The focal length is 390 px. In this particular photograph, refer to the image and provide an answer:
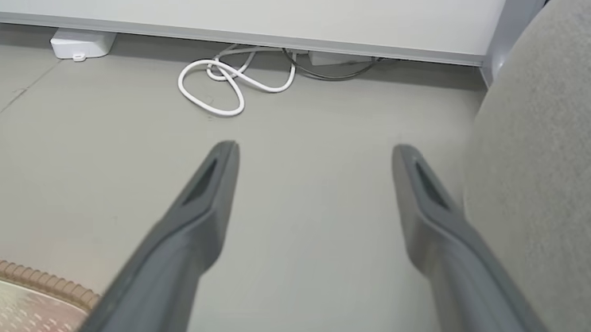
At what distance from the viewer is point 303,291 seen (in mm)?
418

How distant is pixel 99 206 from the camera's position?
490 mm

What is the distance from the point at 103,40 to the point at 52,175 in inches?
11.95

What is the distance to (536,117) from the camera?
22.5cm

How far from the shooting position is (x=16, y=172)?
20.75 inches

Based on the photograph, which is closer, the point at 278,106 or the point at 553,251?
the point at 553,251

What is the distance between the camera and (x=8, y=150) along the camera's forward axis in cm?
55.3

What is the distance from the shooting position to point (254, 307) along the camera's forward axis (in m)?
0.41

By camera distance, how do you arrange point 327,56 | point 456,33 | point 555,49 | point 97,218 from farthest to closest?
1. point 327,56
2. point 456,33
3. point 97,218
4. point 555,49

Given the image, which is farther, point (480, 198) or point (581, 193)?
point (480, 198)

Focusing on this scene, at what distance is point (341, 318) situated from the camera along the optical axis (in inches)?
15.69

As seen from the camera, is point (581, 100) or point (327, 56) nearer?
point (581, 100)

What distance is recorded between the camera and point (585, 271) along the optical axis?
16.0cm

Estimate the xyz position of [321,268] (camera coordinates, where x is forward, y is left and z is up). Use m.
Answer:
(0.435, -0.028, -0.112)

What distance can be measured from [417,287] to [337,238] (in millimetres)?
102

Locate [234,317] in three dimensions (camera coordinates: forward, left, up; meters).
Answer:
(0.401, 0.061, -0.149)

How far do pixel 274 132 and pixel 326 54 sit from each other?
189 millimetres

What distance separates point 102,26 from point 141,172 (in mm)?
300

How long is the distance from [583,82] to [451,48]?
1.386 feet

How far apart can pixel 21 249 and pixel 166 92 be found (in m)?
0.30

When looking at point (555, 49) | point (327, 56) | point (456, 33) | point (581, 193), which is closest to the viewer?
point (581, 193)

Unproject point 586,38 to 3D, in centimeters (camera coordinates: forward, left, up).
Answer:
(19.6, -15.8, 6.9)

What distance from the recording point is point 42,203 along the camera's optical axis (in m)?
0.49
